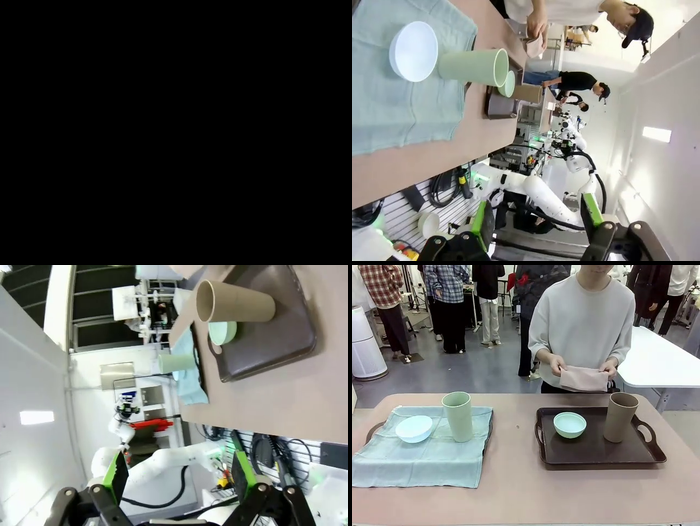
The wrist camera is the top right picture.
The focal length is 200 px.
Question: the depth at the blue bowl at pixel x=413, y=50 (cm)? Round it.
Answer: That's 32 cm.

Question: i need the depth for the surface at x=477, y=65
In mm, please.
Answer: I'd say 407 mm.

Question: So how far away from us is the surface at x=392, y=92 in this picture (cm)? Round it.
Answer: 34 cm, roughly.

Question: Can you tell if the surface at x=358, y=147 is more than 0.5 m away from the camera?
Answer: No.

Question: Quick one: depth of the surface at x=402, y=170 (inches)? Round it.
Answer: Looks like 17 in.

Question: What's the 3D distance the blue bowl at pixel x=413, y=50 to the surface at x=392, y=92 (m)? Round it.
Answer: Roughly 0.10 m.

